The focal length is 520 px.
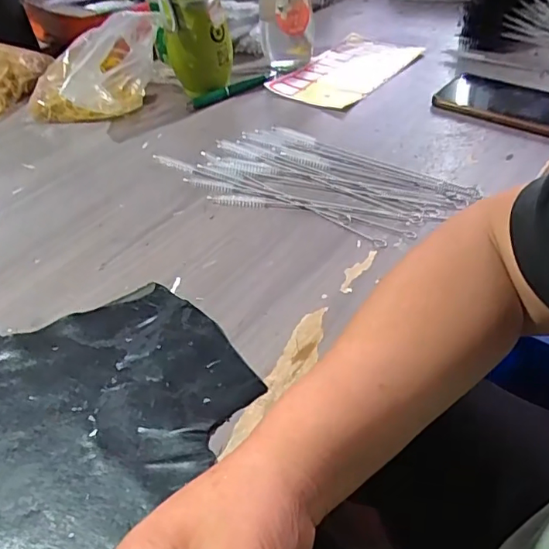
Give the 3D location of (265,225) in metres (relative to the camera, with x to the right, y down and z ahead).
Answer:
(-0.008, -0.043, 0.473)

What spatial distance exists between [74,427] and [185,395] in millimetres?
73

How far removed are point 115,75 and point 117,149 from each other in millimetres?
102

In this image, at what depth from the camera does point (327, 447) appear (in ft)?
0.793

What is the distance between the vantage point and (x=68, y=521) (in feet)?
0.965

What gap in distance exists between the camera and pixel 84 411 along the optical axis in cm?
34.6

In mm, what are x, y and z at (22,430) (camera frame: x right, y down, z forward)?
(-164, 102, 340)

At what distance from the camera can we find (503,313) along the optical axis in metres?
0.297

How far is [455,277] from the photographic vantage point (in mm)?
301

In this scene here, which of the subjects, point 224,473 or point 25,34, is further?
point 25,34

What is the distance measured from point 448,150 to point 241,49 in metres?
0.361

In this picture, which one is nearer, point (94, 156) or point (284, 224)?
point (284, 224)

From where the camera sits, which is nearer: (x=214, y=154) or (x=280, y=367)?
(x=280, y=367)

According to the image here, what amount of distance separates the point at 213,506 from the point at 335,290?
0.225m

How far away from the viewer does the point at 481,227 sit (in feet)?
1.034

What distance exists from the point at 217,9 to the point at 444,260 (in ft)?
1.437

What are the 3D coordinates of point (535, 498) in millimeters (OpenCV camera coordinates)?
(211, 181, 410)

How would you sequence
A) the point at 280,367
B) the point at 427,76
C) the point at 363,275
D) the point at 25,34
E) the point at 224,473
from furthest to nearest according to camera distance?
the point at 25,34 → the point at 427,76 → the point at 363,275 → the point at 280,367 → the point at 224,473

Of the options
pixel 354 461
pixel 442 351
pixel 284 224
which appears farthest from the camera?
pixel 284 224

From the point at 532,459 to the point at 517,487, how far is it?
0.086 feet

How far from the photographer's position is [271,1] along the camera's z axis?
2.081ft

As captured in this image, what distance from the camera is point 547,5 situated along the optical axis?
0.681 meters

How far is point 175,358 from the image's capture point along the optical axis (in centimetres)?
37.1
